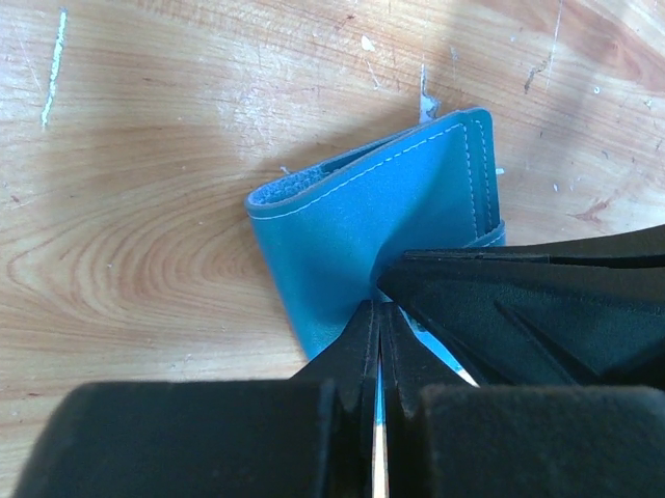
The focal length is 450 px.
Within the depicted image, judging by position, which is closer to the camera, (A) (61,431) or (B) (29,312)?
(A) (61,431)

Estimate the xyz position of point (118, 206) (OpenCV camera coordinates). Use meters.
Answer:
(-0.050, -0.010, 0.113)

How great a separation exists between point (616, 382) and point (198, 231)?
120mm

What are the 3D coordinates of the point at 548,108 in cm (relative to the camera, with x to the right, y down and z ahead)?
(7.9, -5.2, 15.7)

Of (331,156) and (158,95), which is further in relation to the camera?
(331,156)

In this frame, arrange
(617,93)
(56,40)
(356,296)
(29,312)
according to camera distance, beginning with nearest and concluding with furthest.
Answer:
(56,40), (29,312), (356,296), (617,93)

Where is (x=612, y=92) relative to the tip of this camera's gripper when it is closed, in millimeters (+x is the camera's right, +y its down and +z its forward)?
(96, -83, 20)

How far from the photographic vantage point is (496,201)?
0.151 m

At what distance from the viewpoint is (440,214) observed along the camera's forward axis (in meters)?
0.142

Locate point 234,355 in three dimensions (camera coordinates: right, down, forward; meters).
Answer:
(-0.031, 0.034, 0.147)

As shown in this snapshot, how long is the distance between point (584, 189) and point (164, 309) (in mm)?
174

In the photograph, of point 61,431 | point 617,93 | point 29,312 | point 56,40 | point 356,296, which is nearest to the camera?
point 61,431

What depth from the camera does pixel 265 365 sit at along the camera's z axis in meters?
0.154

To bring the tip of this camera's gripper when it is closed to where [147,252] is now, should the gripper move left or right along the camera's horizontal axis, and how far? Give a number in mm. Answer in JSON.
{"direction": "left", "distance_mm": 63}

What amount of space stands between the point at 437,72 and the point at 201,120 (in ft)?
0.229

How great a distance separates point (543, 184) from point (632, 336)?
8.5cm

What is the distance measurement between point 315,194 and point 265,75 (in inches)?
1.24

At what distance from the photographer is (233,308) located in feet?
0.456

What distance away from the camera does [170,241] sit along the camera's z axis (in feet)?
0.399

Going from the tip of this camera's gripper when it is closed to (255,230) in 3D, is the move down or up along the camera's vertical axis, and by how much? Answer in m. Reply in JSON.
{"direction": "up", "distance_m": 0.025}

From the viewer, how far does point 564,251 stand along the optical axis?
0.119 m

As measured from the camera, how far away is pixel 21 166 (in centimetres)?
10.1

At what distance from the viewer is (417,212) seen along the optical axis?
5.40 inches

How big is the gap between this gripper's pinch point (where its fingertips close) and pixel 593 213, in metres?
0.124

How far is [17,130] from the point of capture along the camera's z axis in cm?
9.8

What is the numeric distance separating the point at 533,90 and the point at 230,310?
0.413 ft
